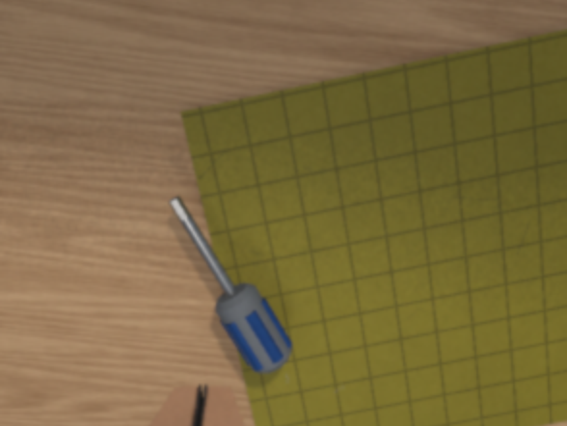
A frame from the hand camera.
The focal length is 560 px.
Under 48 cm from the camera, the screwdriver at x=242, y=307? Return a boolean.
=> True
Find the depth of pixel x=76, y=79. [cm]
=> Somewhere near 25.2 cm.
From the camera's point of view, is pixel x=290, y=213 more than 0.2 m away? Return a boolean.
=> True
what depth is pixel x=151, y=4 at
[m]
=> Depth: 0.249 m.
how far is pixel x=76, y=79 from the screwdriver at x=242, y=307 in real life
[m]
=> It comes to 0.125 m.
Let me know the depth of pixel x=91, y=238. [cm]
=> That's 26.7 cm.
